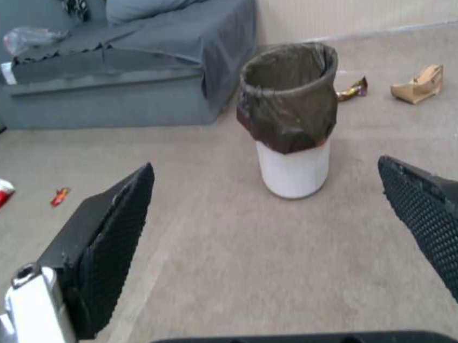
the trash bin at (287, 98) est. width	0.238 meters
distance camera to the trash bin at (287, 98)	0.565 meters
